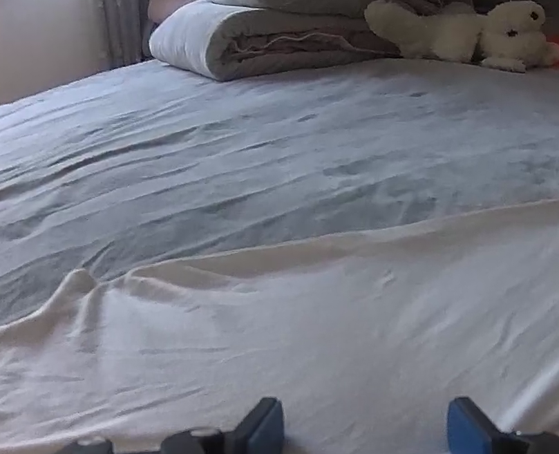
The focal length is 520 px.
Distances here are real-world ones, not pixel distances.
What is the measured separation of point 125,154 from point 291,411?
440 mm

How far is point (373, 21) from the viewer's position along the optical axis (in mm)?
861

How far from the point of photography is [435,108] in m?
0.580

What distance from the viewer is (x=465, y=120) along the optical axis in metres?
0.518

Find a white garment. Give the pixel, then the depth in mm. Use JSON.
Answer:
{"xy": [370, 311], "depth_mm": 219}

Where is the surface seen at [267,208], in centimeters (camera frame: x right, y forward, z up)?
(-0.8, 35.2, 1.3)

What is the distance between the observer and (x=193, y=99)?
0.774 metres

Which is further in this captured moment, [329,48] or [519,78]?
[329,48]

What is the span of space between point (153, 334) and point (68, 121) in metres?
0.713

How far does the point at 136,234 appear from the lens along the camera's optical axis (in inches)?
13.44

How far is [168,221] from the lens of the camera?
354mm

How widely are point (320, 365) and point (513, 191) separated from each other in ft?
0.694

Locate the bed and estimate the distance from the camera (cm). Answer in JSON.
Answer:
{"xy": [232, 159], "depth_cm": 46.9}

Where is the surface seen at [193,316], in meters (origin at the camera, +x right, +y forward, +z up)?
(-0.040, 0.231, -0.040)

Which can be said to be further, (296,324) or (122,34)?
(122,34)

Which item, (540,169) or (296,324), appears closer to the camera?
(296,324)

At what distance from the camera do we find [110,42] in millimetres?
2313

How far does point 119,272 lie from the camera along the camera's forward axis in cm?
29.8

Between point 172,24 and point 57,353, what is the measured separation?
1.117 meters
